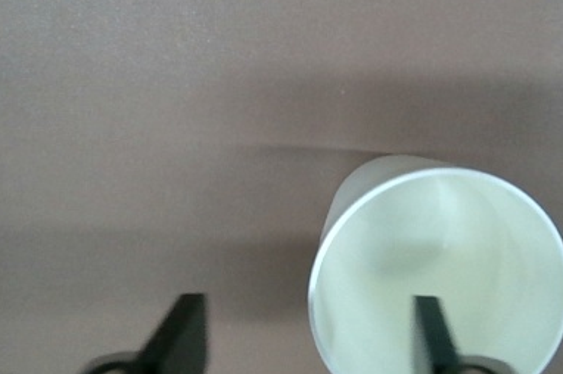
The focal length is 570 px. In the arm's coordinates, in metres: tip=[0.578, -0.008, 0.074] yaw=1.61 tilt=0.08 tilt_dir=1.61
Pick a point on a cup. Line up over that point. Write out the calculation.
Cup: at (416, 224)
Where the gripper would land: (304, 256)
Offset right in the image ≈ 0.048 m
Offset up in the image ≈ 0.013 m
Image right, in the arm's axes = (cos(yaw), sin(yaw)) = (cos(1.61), sin(1.61)) = (-0.039, 0.999)
Image up, in the arm's axes = (-sin(yaw), cos(yaw)) = (-0.999, -0.039)
Move = offset right * image right + offset up * image up = 0.048 * (-0.039, 0.999) + 0.013 * (-0.999, -0.039) = (-0.015, 0.047) m
New position = tip + move = (0.578, -0.008) + (-0.015, 0.047) = (0.563, 0.039) m
Length of the move = sqrt((-0.015)^2 + 0.047^2) = 0.049 m
Lined up to begin with (within 0.02 m)? 0.049 >= 0.02, so no
